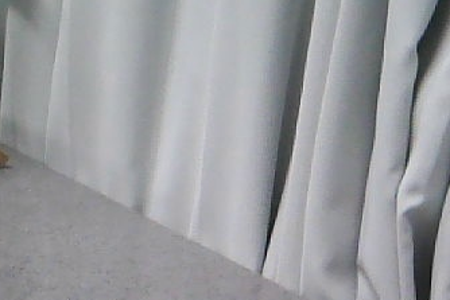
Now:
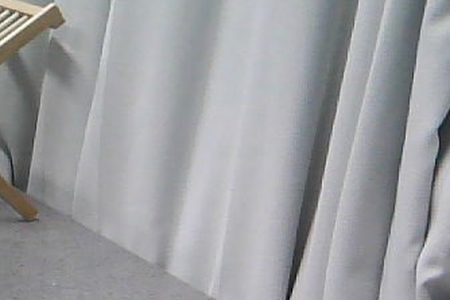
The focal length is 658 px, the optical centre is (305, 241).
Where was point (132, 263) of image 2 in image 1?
[109, 206]
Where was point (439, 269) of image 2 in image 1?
[420, 197]
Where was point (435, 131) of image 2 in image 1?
[415, 46]
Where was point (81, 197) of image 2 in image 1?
[53, 141]
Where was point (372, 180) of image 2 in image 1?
[349, 108]
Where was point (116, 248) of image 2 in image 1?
[92, 192]
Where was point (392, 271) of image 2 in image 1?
[373, 202]
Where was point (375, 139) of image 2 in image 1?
[351, 62]
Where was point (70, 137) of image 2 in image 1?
[38, 79]
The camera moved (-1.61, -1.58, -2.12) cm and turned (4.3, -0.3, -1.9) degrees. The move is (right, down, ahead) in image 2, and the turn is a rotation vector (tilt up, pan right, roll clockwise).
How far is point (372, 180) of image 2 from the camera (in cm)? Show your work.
In image 1: (349, 108)
Lens distortion: small
With the camera's turn undone = (349, 108) rotated by (-4.3, 0.3, 1.9) degrees = (355, 160)
Parallax in y = 160 - 180 = -20 px
Pixels from centre = 160 - 241 = -81 px
Depth = (focal length * move down - pixels from centre * move ahead) / parallax = (658 * (-1.58) - (-81) * (-2.12)) / (-20) = (-1039.64 - 171.72) / (-20) = -1211.36 / (-20) = 60.6 cm
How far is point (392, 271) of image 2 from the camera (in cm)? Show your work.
In image 1: (373, 202)
Lens distortion: small
With the camera's turn undone = (373, 202) rotated by (-4.3, 0.3, 1.9) degrees = (377, 254)
Parallax in y = 254 - 271 = -17 px
Pixels from centre = 254 - 241 = 13 px
Depth = (focal length * move down - pixels from centre * move ahead) / parallax = (658 * (-1.58) - 13 * (-2.12)) / (-17) = (-1039.64 - (-27.56)) / (-17) = -1012.08 / (-17) = 59.5 cm
